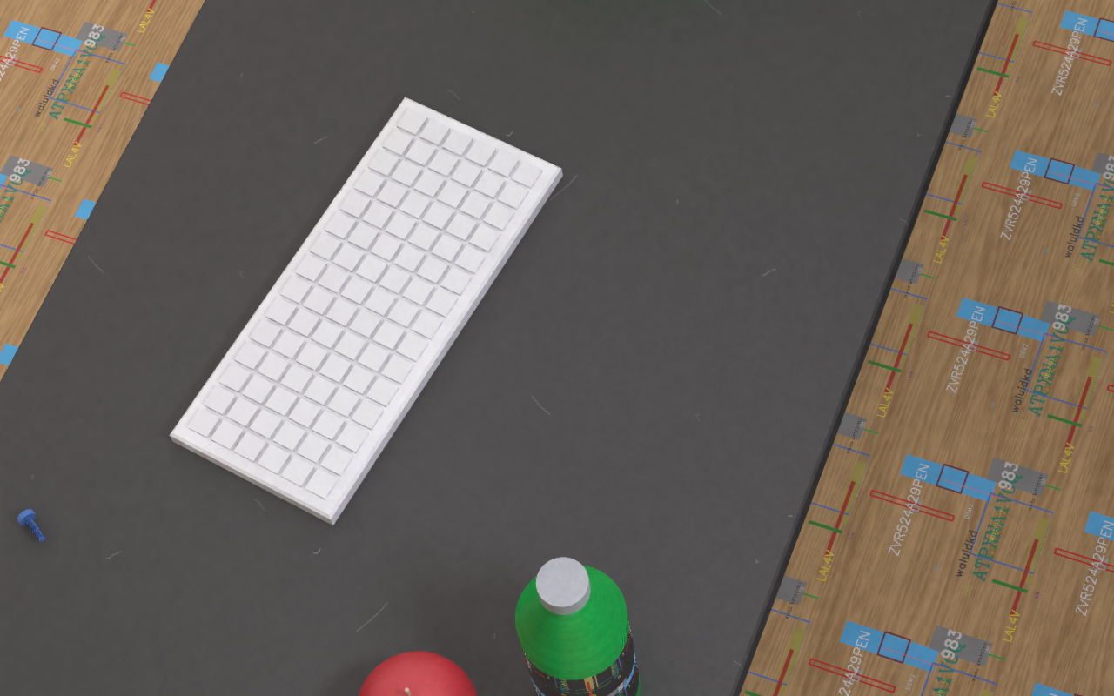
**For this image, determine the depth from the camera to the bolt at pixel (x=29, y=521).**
The depth is 5.3 ft.

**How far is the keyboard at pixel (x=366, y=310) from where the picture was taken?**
5.4 ft or so.

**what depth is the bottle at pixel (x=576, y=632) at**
4.5 ft or so.

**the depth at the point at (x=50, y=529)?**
Around 5.3 ft.

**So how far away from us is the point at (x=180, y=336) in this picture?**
Roughly 5.5 ft.

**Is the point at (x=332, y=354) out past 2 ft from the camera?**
yes

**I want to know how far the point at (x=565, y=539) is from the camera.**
The depth is 5.2 ft.

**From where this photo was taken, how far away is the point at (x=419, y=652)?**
4.9 ft or so.

